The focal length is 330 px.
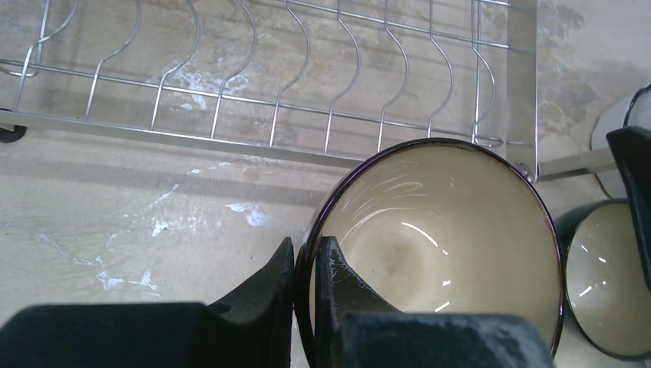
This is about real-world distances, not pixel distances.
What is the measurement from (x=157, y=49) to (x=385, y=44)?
0.196m

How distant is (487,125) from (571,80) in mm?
119

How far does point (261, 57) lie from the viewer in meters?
0.279

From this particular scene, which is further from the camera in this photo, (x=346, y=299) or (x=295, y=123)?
(x=295, y=123)

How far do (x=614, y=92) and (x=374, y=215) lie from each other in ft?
1.182

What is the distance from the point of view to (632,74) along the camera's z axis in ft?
1.195

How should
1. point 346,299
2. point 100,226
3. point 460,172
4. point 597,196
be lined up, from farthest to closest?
1. point 597,196
2. point 100,226
3. point 460,172
4. point 346,299

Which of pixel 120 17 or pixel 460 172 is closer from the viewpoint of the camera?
pixel 460 172

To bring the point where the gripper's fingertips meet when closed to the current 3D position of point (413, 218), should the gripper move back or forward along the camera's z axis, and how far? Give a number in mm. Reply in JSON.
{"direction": "forward", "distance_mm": 36}

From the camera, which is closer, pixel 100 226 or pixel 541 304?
pixel 541 304

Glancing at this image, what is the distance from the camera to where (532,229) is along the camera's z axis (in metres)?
0.162

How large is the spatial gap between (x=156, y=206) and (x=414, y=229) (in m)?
0.191

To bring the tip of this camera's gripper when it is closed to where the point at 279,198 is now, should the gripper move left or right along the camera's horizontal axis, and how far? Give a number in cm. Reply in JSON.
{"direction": "left", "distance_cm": 3.4}

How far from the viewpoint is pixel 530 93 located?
33.3 cm

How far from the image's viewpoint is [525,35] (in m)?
0.339

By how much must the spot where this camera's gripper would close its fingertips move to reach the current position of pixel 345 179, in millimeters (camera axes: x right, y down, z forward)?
(14, -28, -19)

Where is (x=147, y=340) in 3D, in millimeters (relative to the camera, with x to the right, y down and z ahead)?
(-17, 14, 30)

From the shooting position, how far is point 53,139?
240mm

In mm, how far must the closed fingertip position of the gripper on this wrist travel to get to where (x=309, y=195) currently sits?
128

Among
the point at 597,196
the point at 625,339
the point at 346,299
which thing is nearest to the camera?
the point at 346,299

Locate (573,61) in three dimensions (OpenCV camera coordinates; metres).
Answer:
(0.260, -0.134, 0.349)

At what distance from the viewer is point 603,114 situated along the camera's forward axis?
338 millimetres

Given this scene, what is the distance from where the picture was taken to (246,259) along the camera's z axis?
260mm

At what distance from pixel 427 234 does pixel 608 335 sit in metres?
0.214

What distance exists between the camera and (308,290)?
11.9 centimetres

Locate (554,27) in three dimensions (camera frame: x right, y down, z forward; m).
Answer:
(0.240, -0.170, 0.348)

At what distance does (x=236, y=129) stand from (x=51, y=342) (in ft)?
0.825
